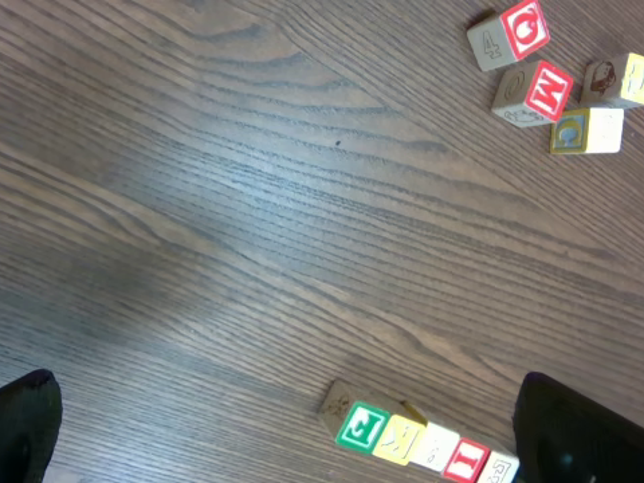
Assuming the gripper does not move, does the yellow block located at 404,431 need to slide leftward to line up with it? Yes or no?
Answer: yes
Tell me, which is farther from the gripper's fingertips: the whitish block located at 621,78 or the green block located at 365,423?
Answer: the whitish block
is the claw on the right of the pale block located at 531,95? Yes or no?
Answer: no
